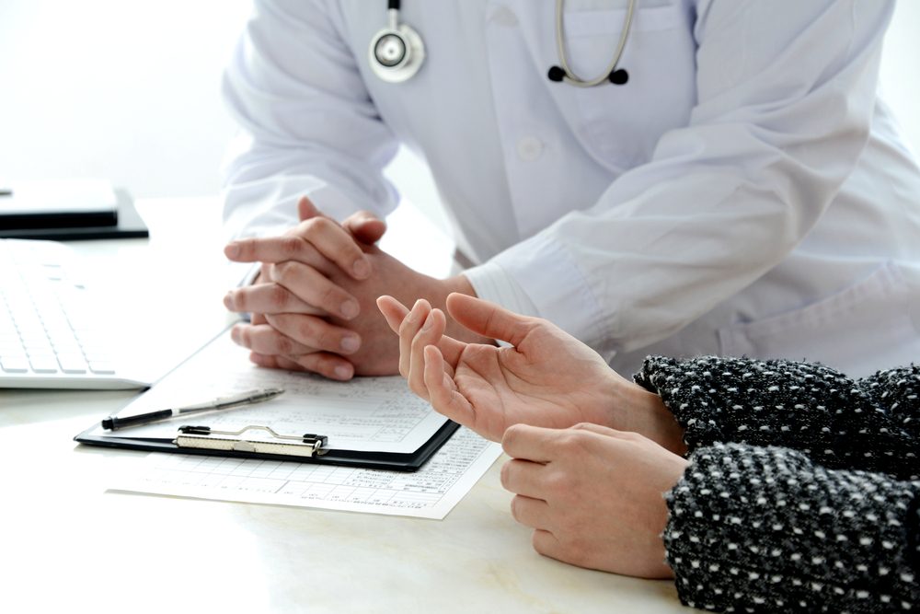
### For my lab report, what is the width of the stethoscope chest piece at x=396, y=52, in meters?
0.046 m.

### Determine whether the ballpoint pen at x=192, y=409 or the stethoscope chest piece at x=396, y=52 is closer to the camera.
The ballpoint pen.

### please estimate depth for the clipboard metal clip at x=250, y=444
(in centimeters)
94.2 cm.

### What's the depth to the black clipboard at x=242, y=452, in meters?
0.944 m.

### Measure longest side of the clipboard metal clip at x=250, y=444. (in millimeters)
90 mm.

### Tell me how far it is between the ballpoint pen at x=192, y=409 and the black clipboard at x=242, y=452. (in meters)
0.078 m.

